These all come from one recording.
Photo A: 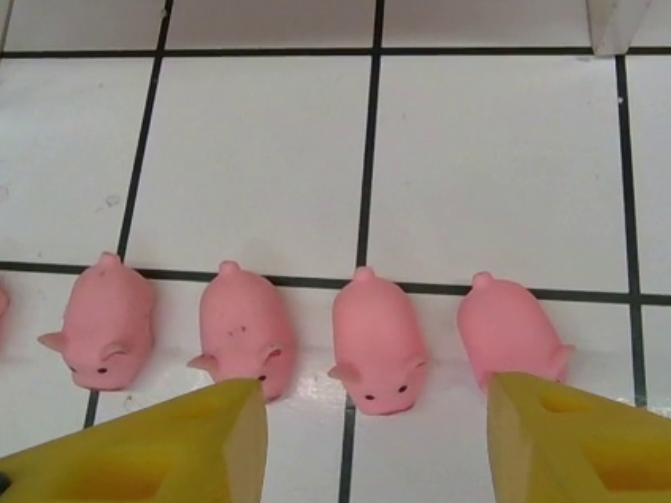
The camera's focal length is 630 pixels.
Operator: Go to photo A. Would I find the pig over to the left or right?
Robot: Left
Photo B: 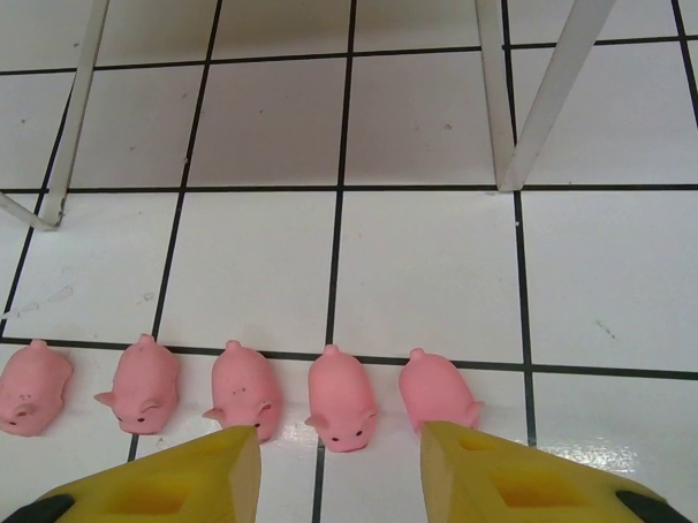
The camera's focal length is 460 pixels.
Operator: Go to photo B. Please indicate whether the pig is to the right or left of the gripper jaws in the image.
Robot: Left
